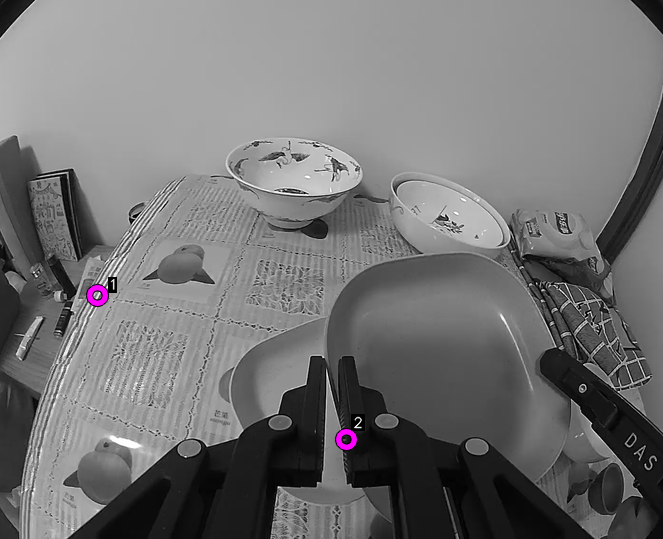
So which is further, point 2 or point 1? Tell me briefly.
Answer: point 1
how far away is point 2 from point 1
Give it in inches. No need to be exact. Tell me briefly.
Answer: Straight line: 13 in.
